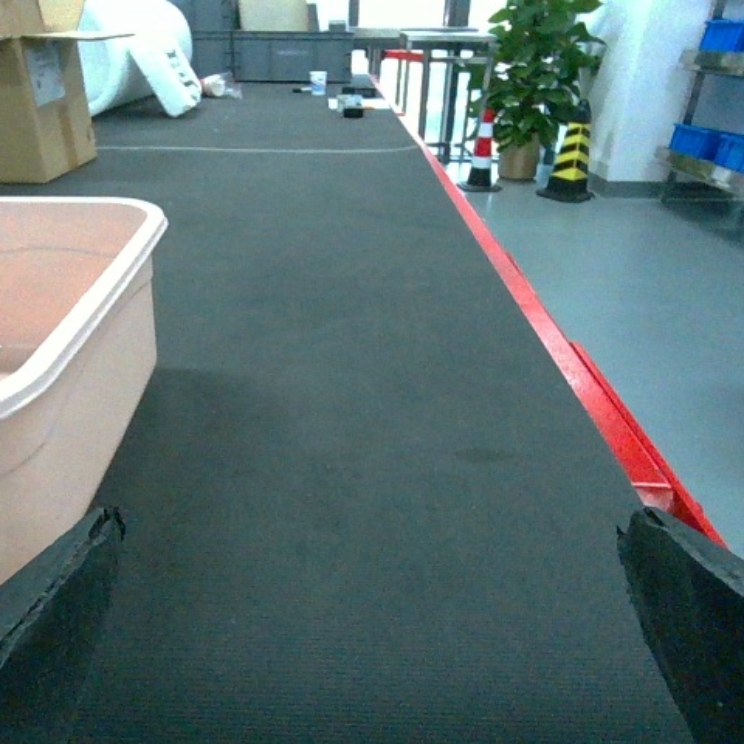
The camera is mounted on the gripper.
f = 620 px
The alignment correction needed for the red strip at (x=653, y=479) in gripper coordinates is 23.3 centimetres right and 21.1 centimetres down.
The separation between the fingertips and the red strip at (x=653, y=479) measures 41.9 centimetres.
